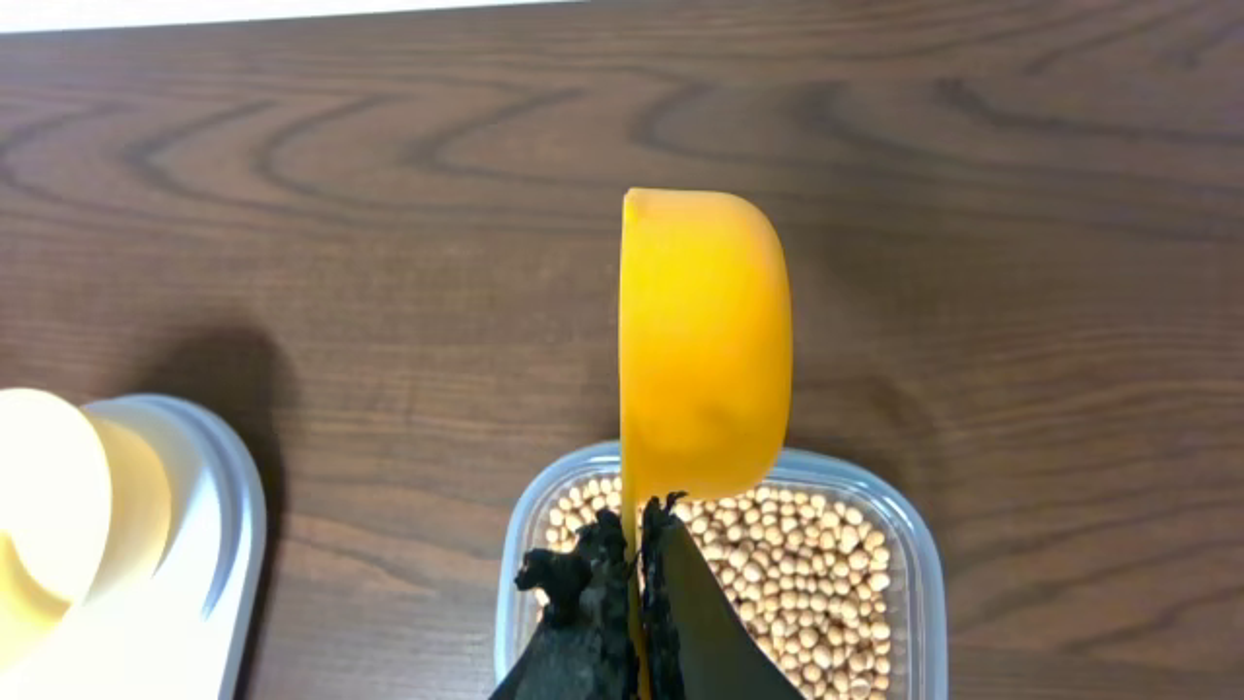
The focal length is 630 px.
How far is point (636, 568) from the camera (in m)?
0.08
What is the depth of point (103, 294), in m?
0.38
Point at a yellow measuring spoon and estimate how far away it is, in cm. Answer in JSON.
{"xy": [702, 284], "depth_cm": 9.7}
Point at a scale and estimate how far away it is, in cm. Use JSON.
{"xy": [144, 644], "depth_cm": 29.4}
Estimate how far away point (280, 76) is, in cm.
40.5
